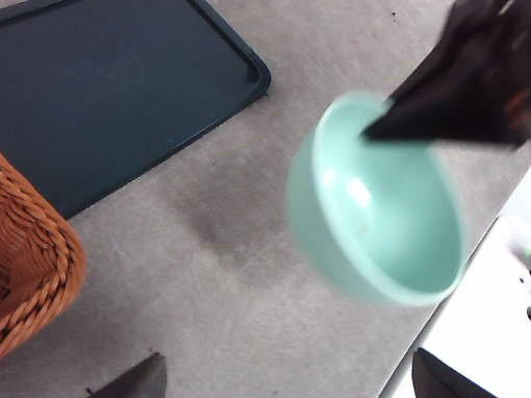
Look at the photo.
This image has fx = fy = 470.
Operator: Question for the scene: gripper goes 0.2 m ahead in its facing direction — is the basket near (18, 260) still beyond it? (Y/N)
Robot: N.
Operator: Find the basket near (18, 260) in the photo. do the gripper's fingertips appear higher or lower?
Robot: In the photo, the gripper's fingertips appear lower than the basket near (18, 260).
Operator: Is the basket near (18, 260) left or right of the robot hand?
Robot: The basket near (18, 260)? left.
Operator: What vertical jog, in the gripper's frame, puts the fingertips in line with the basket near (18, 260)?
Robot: Shift 0.030 m down.
